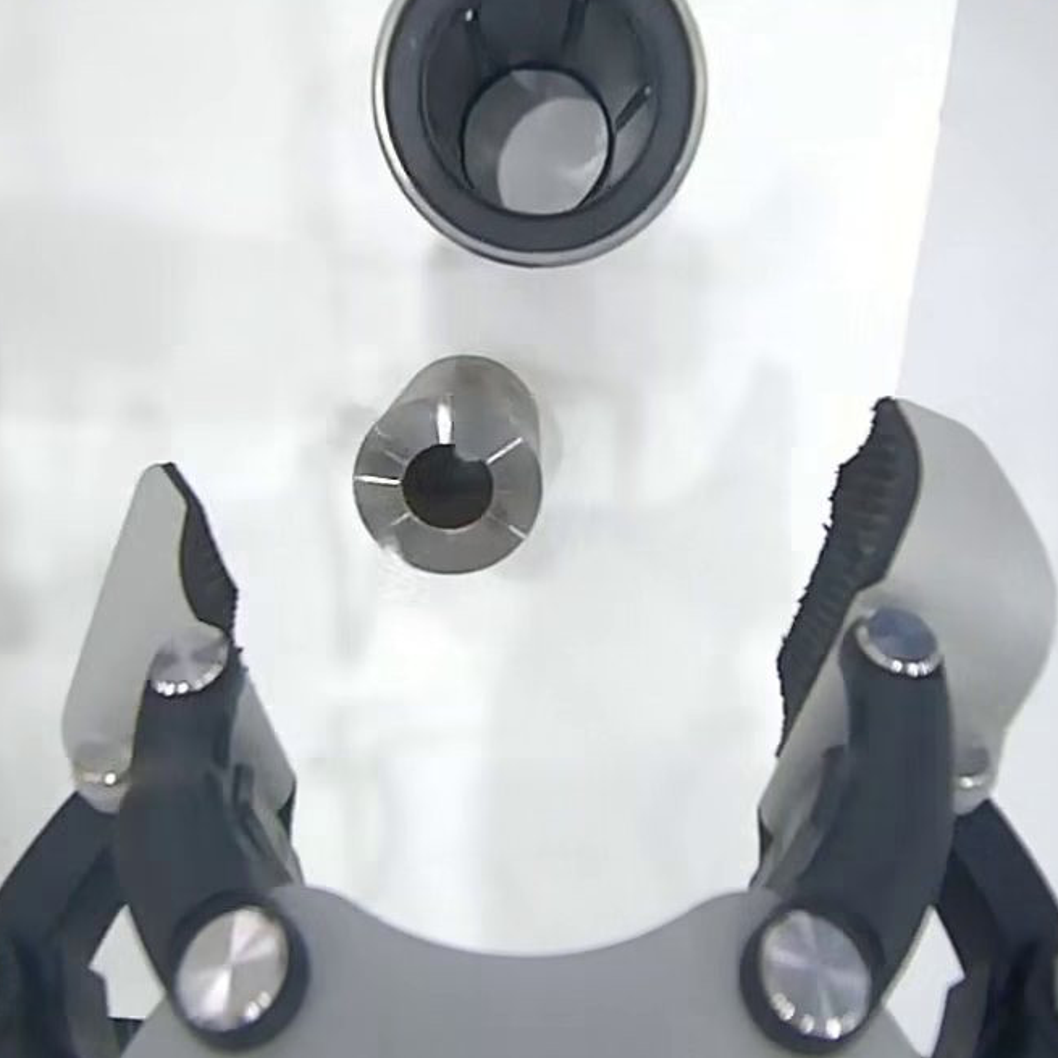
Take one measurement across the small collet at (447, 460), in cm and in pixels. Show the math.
Physical size ≈ 3.7 cm
Edges: (386, 409), (530, 529)
Size in pixels = sqrt((530 - 386)^2 + (529 - 409)^2) = 187 px
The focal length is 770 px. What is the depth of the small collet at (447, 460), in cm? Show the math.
Depth = focal length * physical size / size in pixels = 770 * 3.7 / 187 = 15.2 cm
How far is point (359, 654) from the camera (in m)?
0.216
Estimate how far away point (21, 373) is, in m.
0.195
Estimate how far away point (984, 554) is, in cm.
8.6
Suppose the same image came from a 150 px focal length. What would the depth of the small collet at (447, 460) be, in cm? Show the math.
Depth = focal length * physical size / size in pixels = 150 * 3.7 / 187 = 3.0 cm
